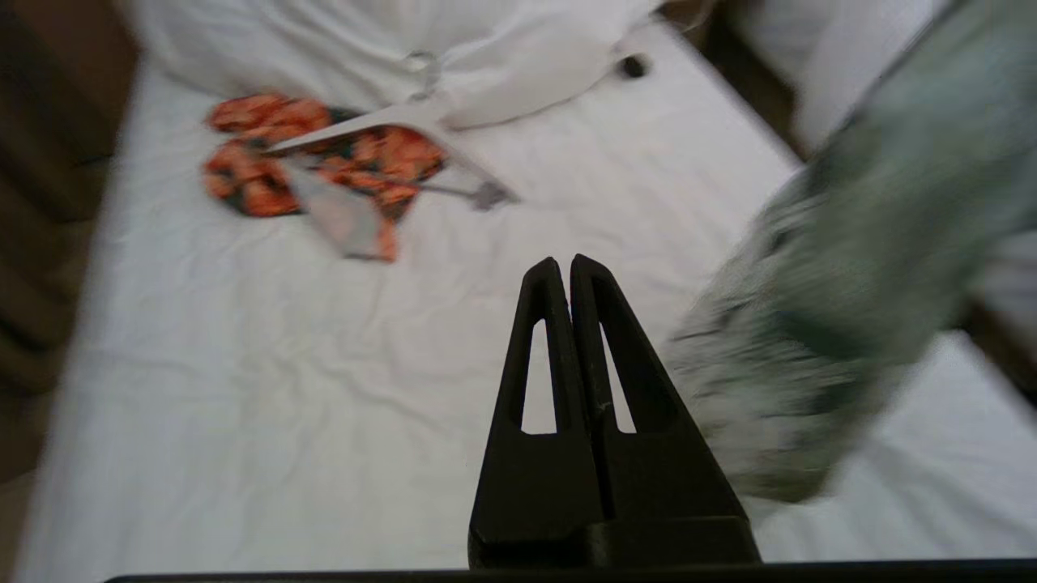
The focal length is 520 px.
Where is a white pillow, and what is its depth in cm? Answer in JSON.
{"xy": [523, 51], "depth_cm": 92.3}
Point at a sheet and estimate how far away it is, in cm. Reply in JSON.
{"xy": [275, 407], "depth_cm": 65.7}
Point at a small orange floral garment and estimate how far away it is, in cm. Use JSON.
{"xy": [268, 118], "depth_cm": 94.5}
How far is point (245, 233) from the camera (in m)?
0.842
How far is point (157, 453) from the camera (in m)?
0.621
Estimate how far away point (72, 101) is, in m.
1.599
